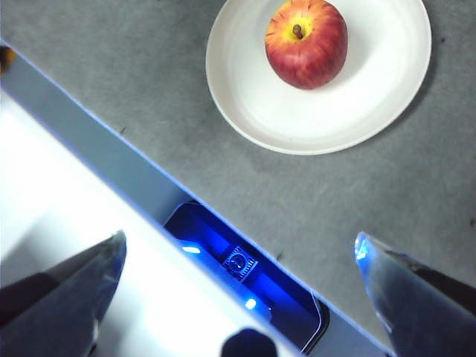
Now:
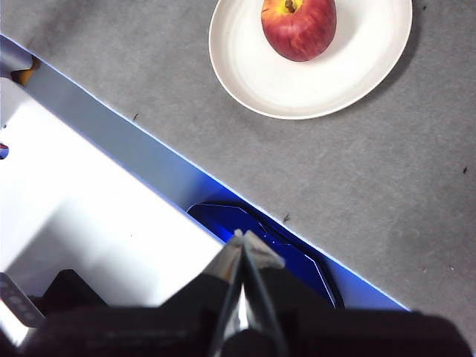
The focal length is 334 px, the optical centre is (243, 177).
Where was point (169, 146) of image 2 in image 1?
[158, 167]
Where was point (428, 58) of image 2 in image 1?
[441, 96]
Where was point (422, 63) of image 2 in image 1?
[434, 101]
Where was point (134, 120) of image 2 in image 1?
[122, 134]
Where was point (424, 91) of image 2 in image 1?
[435, 133]
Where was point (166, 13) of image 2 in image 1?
[161, 17]
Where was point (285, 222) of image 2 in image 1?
[278, 259]
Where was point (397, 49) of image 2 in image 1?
[411, 86]
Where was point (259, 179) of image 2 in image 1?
[253, 212]
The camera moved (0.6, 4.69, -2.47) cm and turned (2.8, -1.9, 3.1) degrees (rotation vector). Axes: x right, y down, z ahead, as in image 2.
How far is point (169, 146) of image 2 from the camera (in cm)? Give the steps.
Same point in image 1: (158, 167)
Lens distortion: small
With the camera's turn undone = (158, 167) rotated by (-2.8, 1.9, -3.1) degrees = (170, 188)
Parallax in y = 188 - 146 = 42 px
Pixels from centre = 188 - 177 = 11 px
Depth = (focal length * move down - pixels from centre * move ahead) / parallax = (334 * 4.69 - 11 * (-2.47)) / 42 = (1566.46 - (-27.17)) / 42 = 1593.63 / 42 = 37.9 cm
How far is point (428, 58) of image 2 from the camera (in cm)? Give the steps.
Same point in image 1: (441, 96)
Lens distortion: small
With the camera's turn undone = (441, 96) rotated by (-2.8, 1.9, -3.1) degrees = (450, 101)
Parallax in y = 101 - 58 = 43 px
Pixels from centre = 101 - 177 = -76 px
Depth = (focal length * move down - pixels from centre * move ahead) / parallax = (334 * 4.69 - (-76) * (-2.47)) / 43 = (1566.46 - 187.72) / 43 = 1378.74 / 43 = 32.1 cm
